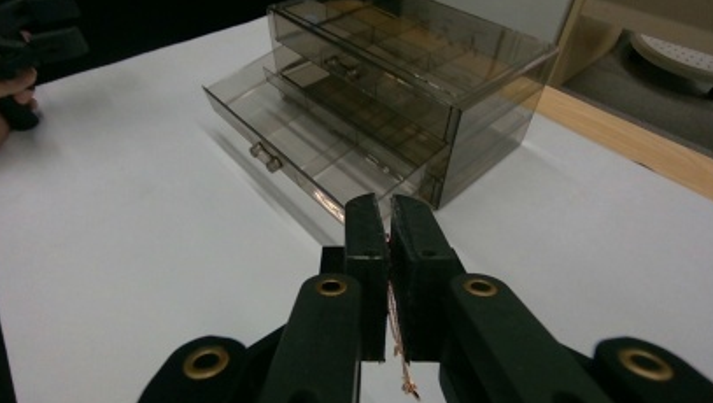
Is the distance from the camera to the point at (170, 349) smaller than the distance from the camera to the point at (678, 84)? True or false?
true
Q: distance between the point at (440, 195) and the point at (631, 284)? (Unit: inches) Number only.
5.9
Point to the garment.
not visible
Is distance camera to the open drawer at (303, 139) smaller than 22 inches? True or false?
true
